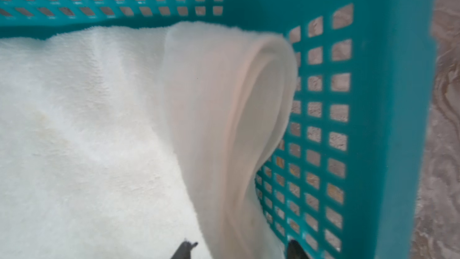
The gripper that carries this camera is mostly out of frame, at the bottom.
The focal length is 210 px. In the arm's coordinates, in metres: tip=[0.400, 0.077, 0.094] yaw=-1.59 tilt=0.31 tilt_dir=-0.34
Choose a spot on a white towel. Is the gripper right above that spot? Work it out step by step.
White towel: pixel (119, 131)
Going straight down, the gripper lands at: (228, 188)
Gap right in the picture ≈ -0.069 m
Gap up in the picture ≈ 0.044 m
Picture right, in the arm's axes = (cos(yaw), sin(yaw)) = (cos(-1.59), sin(-1.59)) = (-0.019, -1.000)
Picture up, in the arm's axes = (-sin(yaw), cos(yaw)) = (1.000, -0.019)
Move = gap right · picture right + gap up · picture up = -0.069 · (-0.019, -1.000) + 0.044 · (1.000, -0.019) = (0.045, 0.068) m
New position = tip + move = (0.400, 0.077) + (0.045, 0.068) = (0.445, 0.145) m
Distance to move = √(0.045² + 0.068²) = 0.082 m
Lined up (within 0.02 m)? 0.082 ≥ 0.02, so no
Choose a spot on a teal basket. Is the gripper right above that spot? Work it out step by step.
Teal basket: pixel (349, 3)
Going straight down, the gripper lands at: (228, 188)
Gap right in the picture ≈ 0.036 m
Gap up in the picture ≈ 0.095 m
Picture right, in the arm's axes = (cos(yaw), sin(yaw)) = (cos(-1.59), sin(-1.59)) = (-0.019, -1.000)
Picture up, in the arm's axes = (-sin(yaw), cos(yaw)) = (1.000, -0.019)
Move = gap right · picture right + gap up · picture up = 0.036 · (-0.019, -1.000) + 0.095 · (1.000, -0.019) = (0.094, -0.038) m
New position = tip + move = (0.400, 0.077) + (0.094, -0.038) = (0.494, 0.039) m
Distance to move = √(0.094² + (-0.038)²) = 0.101 m
Lined up (within 0.02 m)? 0.101 ≥ 0.02, so no
